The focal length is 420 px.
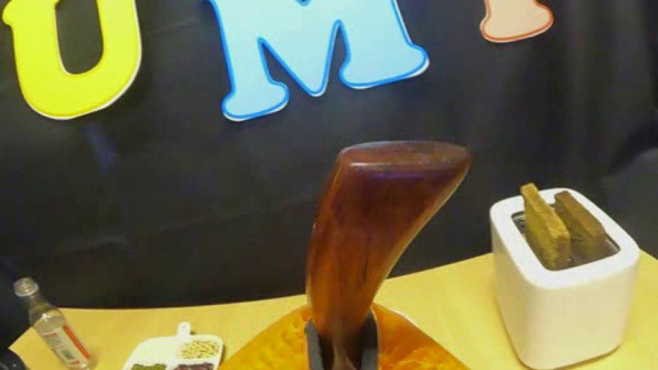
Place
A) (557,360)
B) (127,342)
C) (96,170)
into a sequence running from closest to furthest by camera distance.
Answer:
(557,360)
(127,342)
(96,170)

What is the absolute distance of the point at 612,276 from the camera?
29.5cm

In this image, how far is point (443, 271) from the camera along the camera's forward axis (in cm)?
66.1

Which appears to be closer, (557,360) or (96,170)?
(557,360)

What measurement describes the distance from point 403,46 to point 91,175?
2.108 ft

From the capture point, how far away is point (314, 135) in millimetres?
697

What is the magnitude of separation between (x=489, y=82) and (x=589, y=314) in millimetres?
512

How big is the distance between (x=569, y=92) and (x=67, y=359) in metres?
1.058

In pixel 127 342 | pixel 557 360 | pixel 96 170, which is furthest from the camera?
pixel 96 170

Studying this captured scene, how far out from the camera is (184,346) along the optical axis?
1.871 feet

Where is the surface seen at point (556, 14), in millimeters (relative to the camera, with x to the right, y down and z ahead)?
(448, -365, 644)

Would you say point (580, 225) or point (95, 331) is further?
point (95, 331)

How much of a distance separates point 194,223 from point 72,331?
1.073ft

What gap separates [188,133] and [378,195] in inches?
25.99

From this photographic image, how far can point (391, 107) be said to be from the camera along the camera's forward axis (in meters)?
0.687

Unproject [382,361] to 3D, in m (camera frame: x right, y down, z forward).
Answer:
(0.014, 0.056, 0.103)

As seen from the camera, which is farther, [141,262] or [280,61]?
[141,262]

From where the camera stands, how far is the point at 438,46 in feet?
2.165

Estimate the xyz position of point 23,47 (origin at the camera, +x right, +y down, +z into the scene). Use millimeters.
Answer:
(-624, -282, 608)

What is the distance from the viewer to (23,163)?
67.6 cm

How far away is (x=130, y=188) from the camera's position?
0.706m

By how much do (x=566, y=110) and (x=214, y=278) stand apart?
2.601 ft

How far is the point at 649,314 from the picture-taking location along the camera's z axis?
1.202 ft
